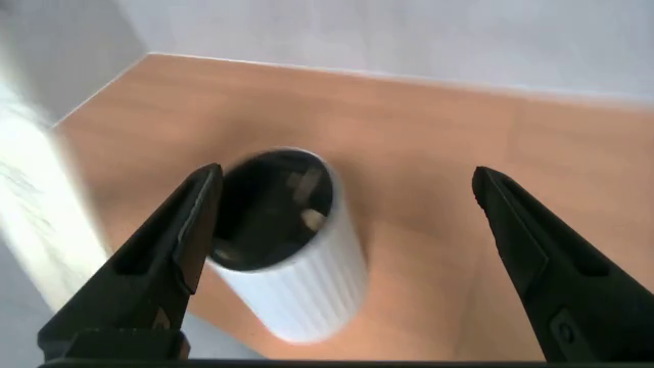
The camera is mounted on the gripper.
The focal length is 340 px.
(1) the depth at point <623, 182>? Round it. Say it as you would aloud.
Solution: Forty-seven centimetres.
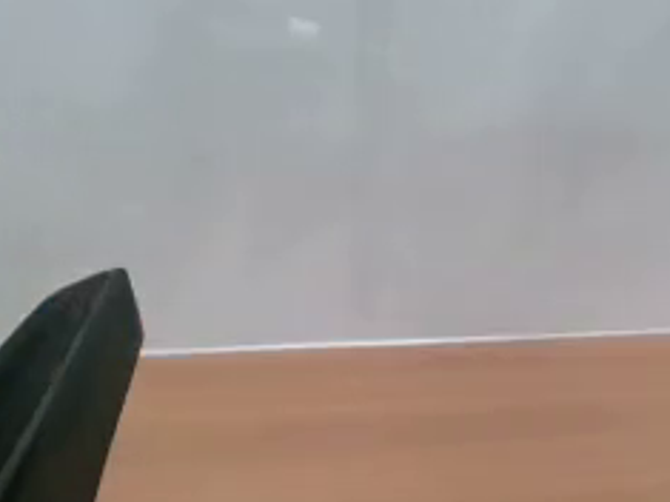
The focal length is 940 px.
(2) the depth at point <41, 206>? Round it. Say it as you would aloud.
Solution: Seventy-four centimetres.
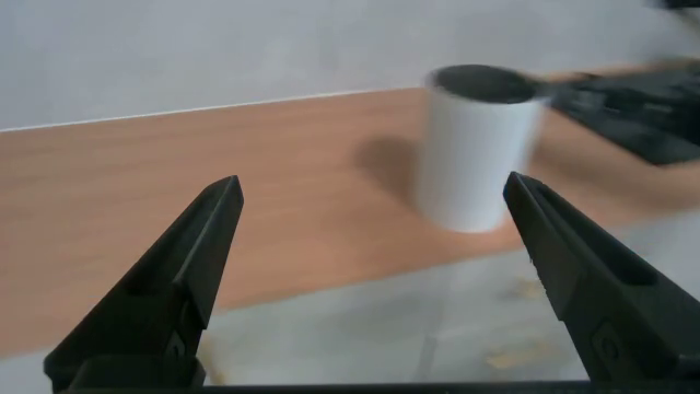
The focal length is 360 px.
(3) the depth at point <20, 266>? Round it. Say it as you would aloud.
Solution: Forty-five centimetres.
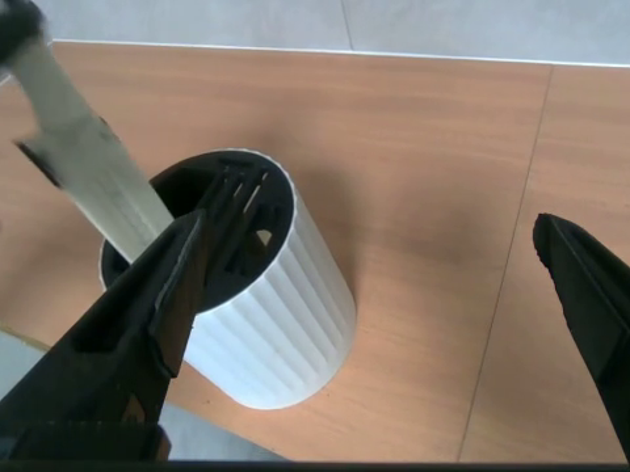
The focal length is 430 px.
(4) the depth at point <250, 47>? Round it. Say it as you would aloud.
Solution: Seventy-seven centimetres.
